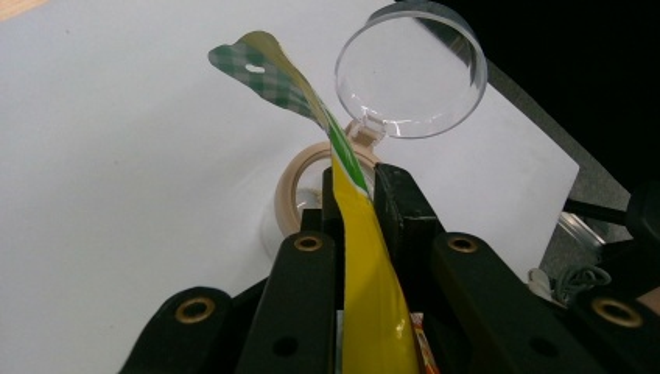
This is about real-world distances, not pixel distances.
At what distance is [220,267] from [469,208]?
25.0cm

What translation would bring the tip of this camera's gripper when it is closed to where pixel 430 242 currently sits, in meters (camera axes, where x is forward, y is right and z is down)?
(-0.031, 0.014, 0.011)

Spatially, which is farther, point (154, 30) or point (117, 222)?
point (154, 30)

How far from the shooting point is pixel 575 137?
3.869 ft

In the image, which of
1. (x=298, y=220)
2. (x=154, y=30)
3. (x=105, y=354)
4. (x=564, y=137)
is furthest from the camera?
(x=564, y=137)

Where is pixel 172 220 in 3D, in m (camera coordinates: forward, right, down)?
(0.258, -0.121, 0.025)

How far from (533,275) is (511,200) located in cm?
8.1

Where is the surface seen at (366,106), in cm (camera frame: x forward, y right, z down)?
(20.9, 2.2, -5.0)

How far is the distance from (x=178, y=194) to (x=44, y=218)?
3.43 inches

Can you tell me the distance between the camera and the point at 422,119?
206 mm

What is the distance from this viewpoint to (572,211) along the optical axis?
1.298 metres

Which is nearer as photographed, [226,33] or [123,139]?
[123,139]

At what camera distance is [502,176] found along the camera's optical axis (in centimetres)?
37.8

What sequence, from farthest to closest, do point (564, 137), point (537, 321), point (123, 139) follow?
point (564, 137), point (123, 139), point (537, 321)

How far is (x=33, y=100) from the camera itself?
0.256 meters

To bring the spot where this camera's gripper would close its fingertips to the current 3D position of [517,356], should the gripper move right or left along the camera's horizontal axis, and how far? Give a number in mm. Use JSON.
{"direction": "right", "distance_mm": 17}

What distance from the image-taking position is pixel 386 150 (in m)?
0.342

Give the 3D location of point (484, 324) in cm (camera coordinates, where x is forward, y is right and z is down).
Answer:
(5.4, 2.5, 2.2)

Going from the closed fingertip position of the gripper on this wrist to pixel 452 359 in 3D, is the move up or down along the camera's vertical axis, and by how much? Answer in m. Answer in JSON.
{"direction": "down", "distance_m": 0.030}

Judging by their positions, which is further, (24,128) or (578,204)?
(578,204)

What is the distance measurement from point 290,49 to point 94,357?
11.99 inches

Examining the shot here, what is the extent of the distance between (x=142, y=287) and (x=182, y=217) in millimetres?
56

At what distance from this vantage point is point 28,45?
0.268m

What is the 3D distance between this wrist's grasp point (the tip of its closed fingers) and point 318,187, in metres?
0.195

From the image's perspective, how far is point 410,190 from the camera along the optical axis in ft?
0.302

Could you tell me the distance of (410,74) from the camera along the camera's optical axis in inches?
7.52

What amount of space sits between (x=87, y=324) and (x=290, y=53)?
285 mm
